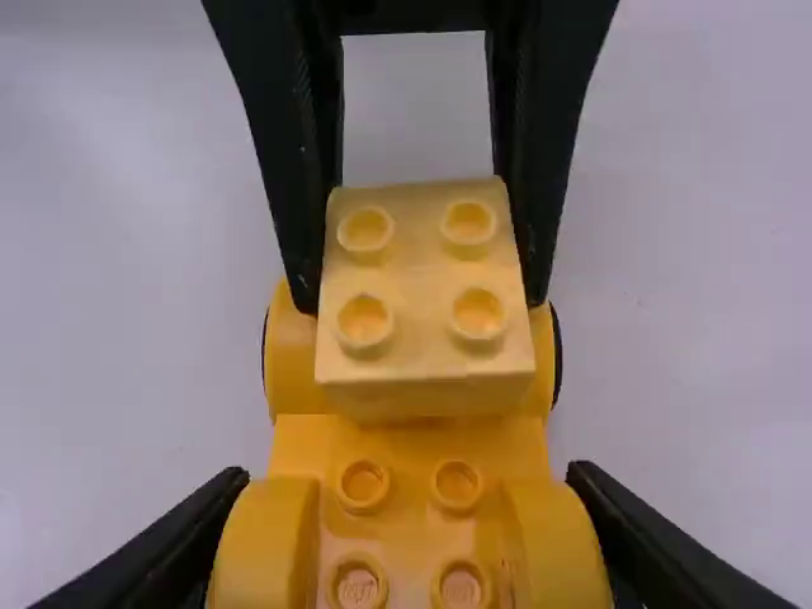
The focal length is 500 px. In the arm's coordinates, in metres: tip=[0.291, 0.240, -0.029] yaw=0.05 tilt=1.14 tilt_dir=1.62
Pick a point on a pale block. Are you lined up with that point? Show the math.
Pale block: pixel (421, 286)
Spot straight below the gripper: (411, 492)
Gap right in the image: about 0.002 m
Gap up in the image: about 0.023 m
Image right, in the arm's axes = (cos(yaw), sin(yaw)) = (cos(0.05), sin(0.05)) = (0.999, 0.050)
Image up, in the arm's axes = (-sin(yaw), cos(yaw)) = (-0.050, 0.999)
Move = gap right * image right + gap up * image up = 0.002 * (0.999, 0.050) + 0.023 * (-0.050, 0.999) = (0.001, 0.023) m
New position = tip + move = (0.291, 0.240) + (0.001, 0.023) = (0.292, 0.263) m
Length of the move = sqrt(0.001^2 + 0.023^2) = 0.023 m
Lined up (within 0.02 m)? 0.023 >= 0.02, so no
